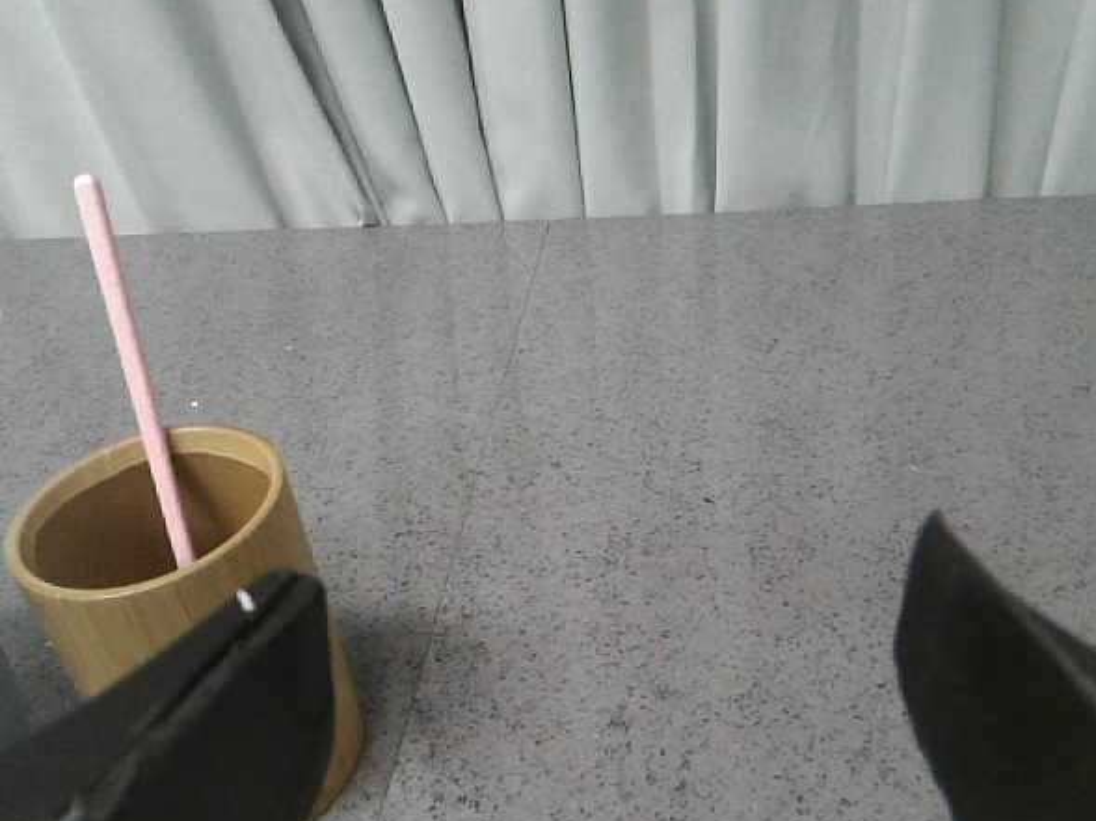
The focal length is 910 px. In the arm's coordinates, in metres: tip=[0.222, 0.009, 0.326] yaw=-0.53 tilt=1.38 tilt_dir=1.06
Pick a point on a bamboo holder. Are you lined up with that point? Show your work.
Bamboo holder: at (170, 594)
Going straight down, the gripper lands: below the image
Offset right in the image ≈ -0.133 m
Offset up in the image ≈ 0.105 m
Image right, in the arm's axes = (cos(yaw), sin(yaw)) = (cos(-0.53), sin(-0.53)) = (0.863, -0.506)
Image up, in the arm's axes = (-sin(yaw), cos(yaw)) = (0.506, 0.863)
Move = offset right × image right + offset up × image up = -0.133 × (0.863, -0.506) + 0.105 × (0.506, 0.863) = (-0.062, 0.158) m
Goal = tip + move = (0.222, 0.009) + (-0.062, 0.158) = (0.160, 0.167) m
Length of the move = √((-0.062)² + 0.158²) = 0.170 m
Lined up (within 0.02 m)? 0.170 ≥ 0.02, so no
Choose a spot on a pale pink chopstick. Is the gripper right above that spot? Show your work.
Pale pink chopstick: at (131, 371)
Going straight down, the gripper lands: below the image
Offset right in the image ≈ -0.163 m
Offset up in the image ≈ 0.178 m
Image right, in the arm's axes = (cos(yaw), sin(yaw)) = (cos(-0.53), sin(-0.53)) = (0.863, -0.506)
Image up, in the arm's axes = (-sin(yaw), cos(yaw)) = (0.506, 0.863)
Move = offset right × image right + offset up × image up = -0.163 × (0.863, -0.506) + 0.178 × (0.506, 0.863) = (-0.051, 0.236) m
Goal = tip + move = (0.222, 0.009) + (-0.051, 0.236) = (0.171, 0.245) m
Length of the move = √((-0.051)² + 0.236²) = 0.241 m
Lined up (within 0.02 m)? 0.241 ≥ 0.02, so no
